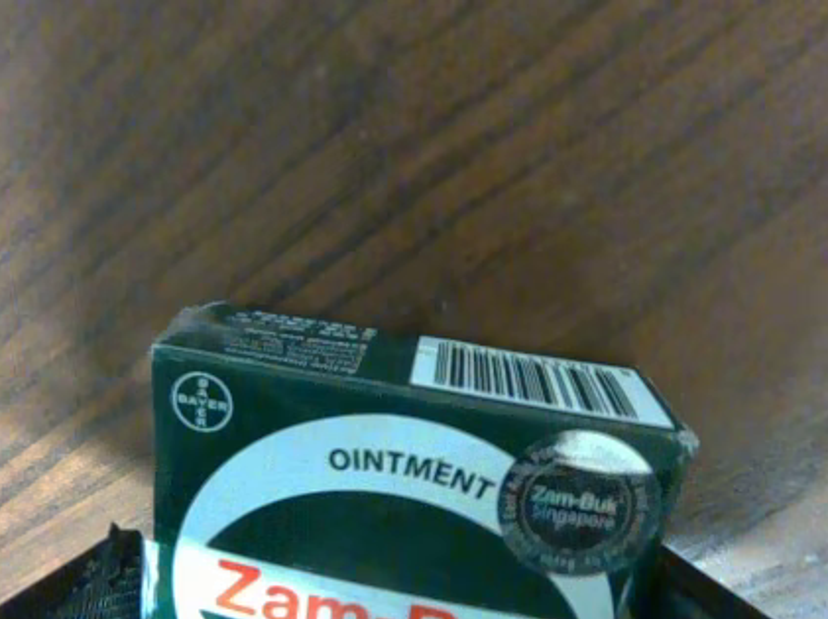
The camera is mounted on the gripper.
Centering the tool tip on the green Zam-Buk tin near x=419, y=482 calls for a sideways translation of 0.005 m right.
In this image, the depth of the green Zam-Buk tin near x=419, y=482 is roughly 0.074 m.
